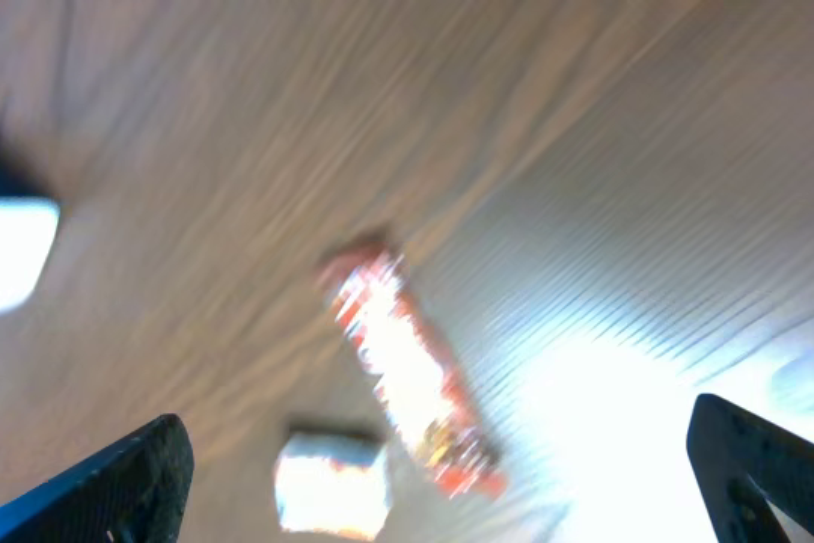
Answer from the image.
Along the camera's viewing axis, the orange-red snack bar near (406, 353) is 32.2cm out.
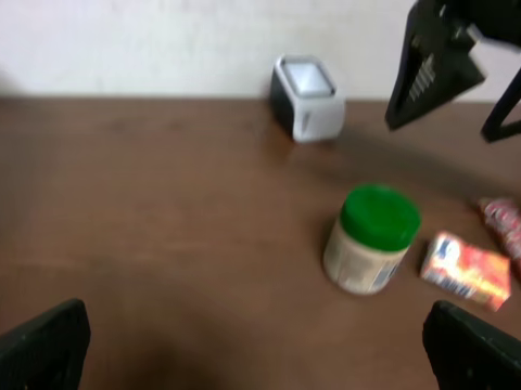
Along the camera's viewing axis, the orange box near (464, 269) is 33.7cm out.
